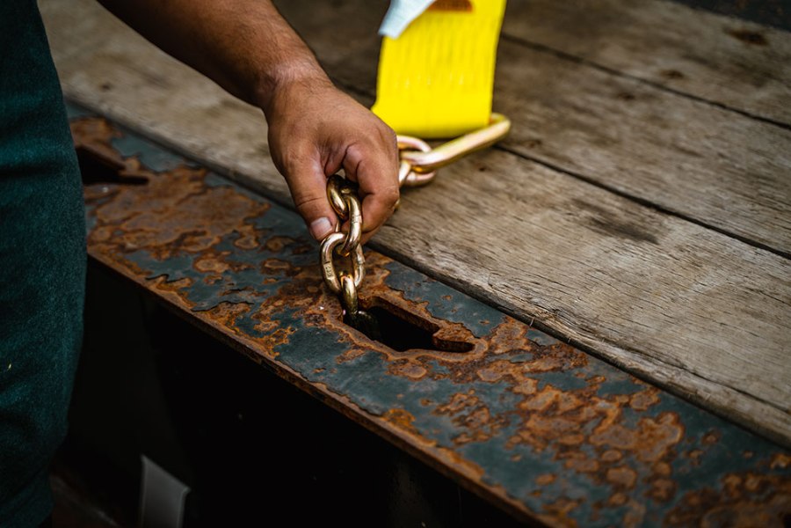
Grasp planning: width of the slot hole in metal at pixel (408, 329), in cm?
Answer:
Maybe 3.2 cm.
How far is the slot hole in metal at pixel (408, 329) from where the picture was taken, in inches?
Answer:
Roughly 38.0 in.
